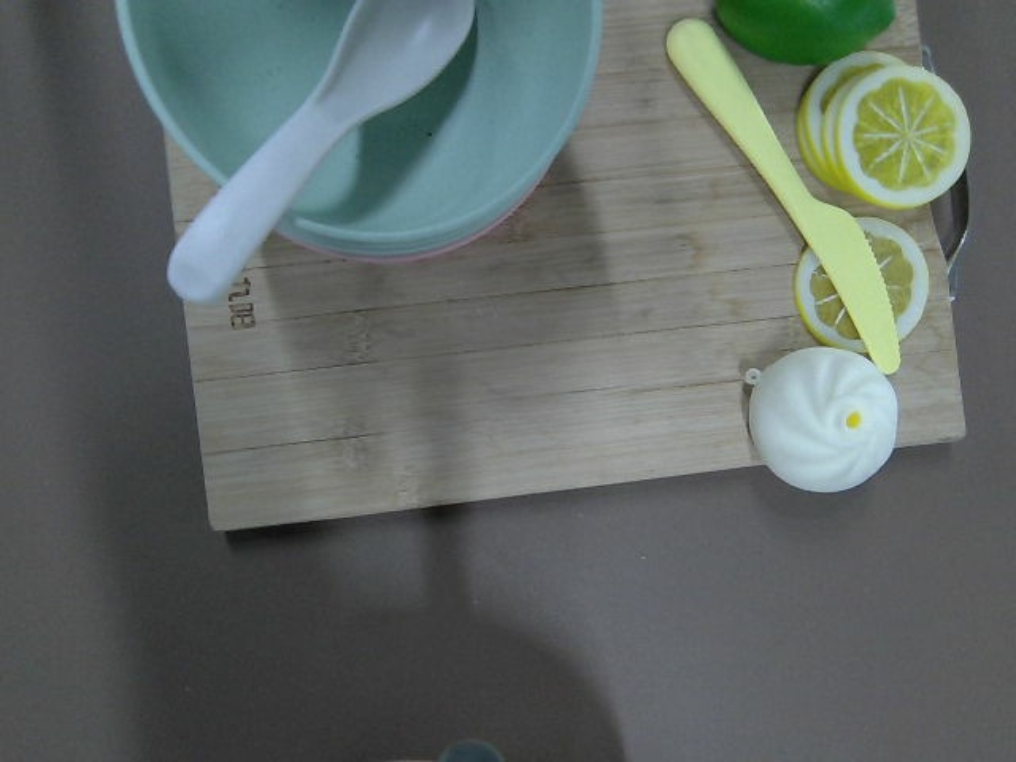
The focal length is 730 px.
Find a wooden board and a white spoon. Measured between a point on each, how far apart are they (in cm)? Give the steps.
Wooden board: pixel (565, 353), depth ≈ 32.0 cm
White spoon: pixel (397, 43), depth ≈ 24.9 cm
Difference in the image plane ≈ 12.0 cm
Depth difference = 32.0 - 24.9 = 7.1 cm
Distance = √(difference in the image plane² + depth difference²) = √(12.0² + 7.1²) = 13.9 cm
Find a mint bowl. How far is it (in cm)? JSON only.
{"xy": [438, 167], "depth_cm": 26.1}
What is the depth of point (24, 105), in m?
0.32
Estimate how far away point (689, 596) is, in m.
0.33
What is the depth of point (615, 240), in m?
0.32
